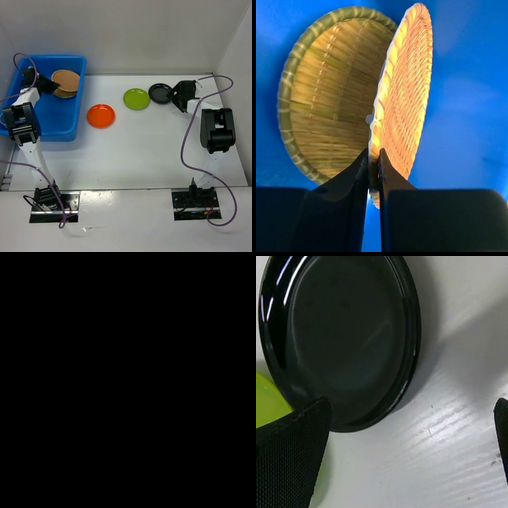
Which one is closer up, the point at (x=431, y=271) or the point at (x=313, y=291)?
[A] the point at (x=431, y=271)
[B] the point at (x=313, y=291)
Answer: [A] the point at (x=431, y=271)
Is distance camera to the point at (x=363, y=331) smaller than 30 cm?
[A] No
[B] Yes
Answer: [B] Yes
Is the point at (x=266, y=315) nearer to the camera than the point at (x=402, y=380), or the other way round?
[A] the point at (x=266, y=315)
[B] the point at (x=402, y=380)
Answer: [B] the point at (x=402, y=380)
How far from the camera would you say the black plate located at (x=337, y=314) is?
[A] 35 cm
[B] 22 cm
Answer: [B] 22 cm
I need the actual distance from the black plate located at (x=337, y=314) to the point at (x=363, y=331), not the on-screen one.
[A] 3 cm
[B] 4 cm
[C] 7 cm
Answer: [A] 3 cm
